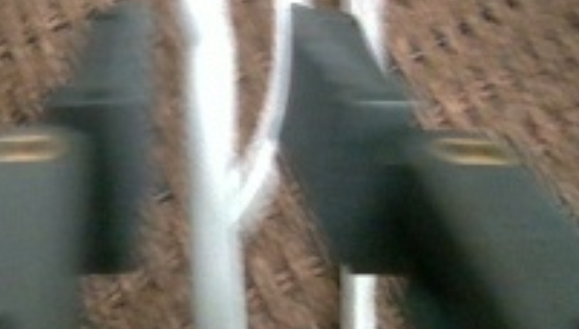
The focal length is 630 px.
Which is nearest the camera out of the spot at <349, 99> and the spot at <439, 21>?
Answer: The spot at <349, 99>
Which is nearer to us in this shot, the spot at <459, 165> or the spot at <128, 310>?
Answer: The spot at <459, 165>
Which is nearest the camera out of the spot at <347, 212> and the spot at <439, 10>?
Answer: The spot at <347, 212>
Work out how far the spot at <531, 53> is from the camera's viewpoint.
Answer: Roughly 25.3cm
